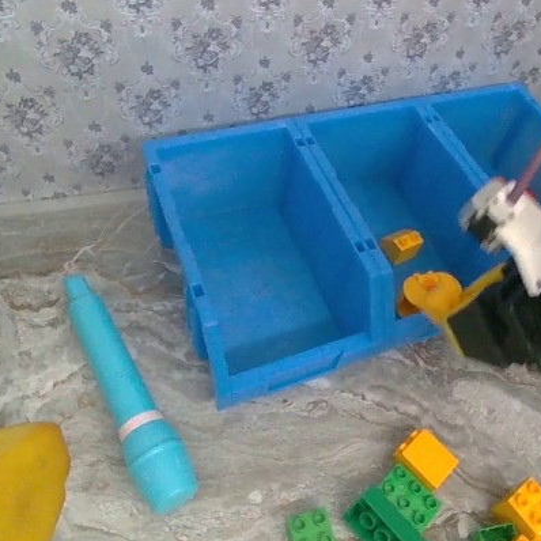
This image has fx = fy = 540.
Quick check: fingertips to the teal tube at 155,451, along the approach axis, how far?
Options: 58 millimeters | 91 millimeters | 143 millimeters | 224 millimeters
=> 224 millimeters
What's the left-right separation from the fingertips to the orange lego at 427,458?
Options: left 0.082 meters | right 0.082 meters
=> right 0.082 meters
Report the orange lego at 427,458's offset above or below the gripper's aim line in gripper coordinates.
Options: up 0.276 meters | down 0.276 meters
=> down 0.276 meters
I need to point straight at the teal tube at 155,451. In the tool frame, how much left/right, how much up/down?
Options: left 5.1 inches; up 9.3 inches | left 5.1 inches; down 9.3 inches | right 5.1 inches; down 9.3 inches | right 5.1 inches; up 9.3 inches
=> left 5.1 inches; down 9.3 inches
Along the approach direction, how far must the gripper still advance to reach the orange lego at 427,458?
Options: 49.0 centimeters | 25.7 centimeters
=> 25.7 centimeters
